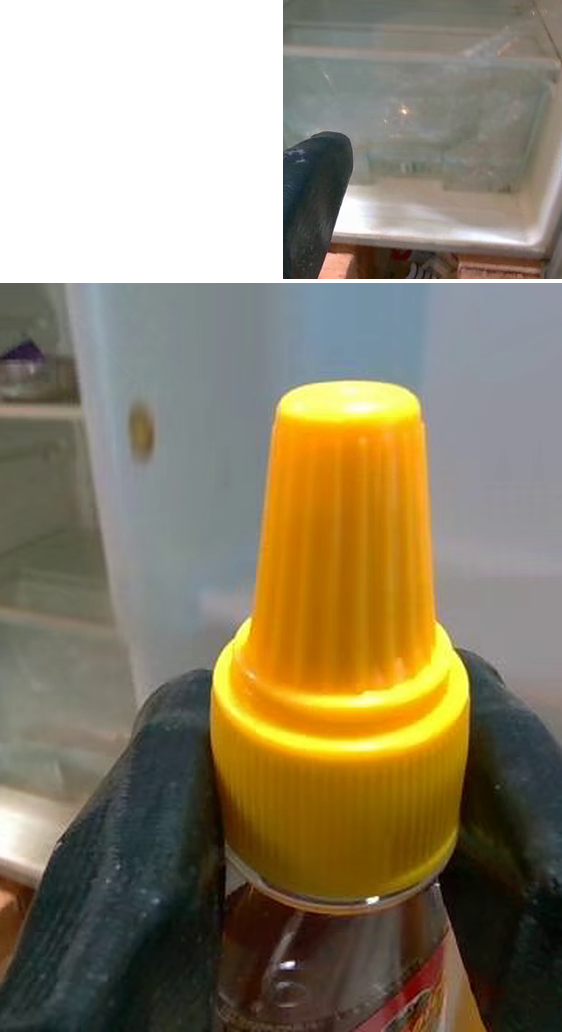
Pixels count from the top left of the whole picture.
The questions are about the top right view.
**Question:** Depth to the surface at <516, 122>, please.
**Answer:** About 0.433 m.

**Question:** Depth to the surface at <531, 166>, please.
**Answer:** About 0.477 m.

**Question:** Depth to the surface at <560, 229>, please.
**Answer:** About 0.395 m.

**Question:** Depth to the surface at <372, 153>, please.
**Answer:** About 0.504 m.

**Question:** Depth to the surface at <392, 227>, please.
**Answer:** About 0.475 m.

